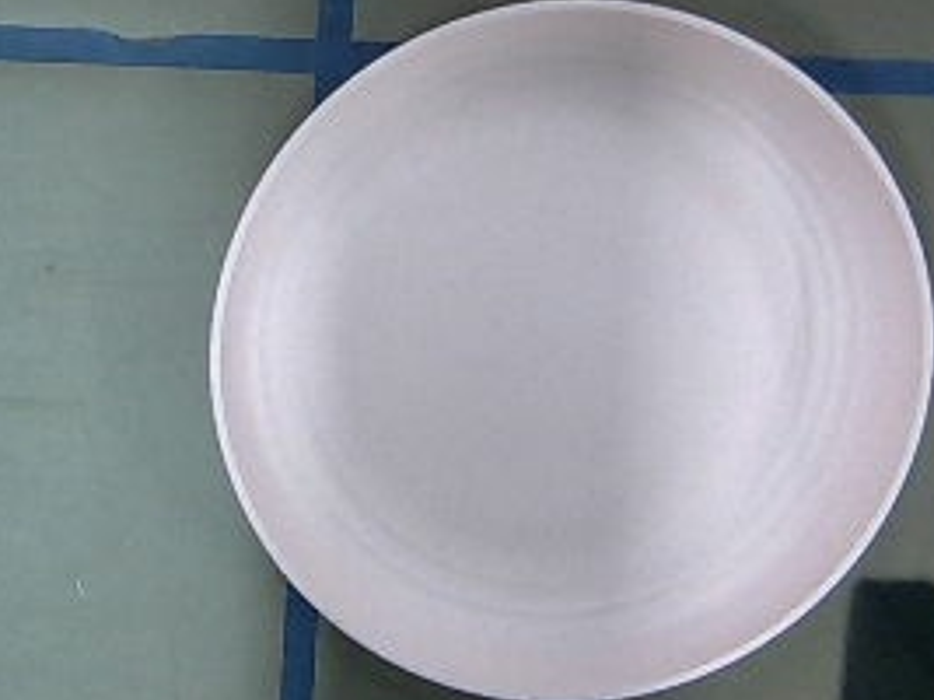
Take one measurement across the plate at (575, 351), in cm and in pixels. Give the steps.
Actual size: about 19.7 cm
Opposite edges: (211, 351), (932, 351)
Apparent size = 932 - 211 = 721 px
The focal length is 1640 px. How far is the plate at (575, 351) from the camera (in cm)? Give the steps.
Distance = focal length * actual size / apparent size = 1640 * 19.7 / 721 = 44.8 cm
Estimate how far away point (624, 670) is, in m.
0.47
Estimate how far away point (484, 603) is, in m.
0.48
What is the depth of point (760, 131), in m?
0.45
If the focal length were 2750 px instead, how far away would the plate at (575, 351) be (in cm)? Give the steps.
Distance = focal length * actual size / apparent size = 2750 * 19.7 / 721 = 75.1 cm
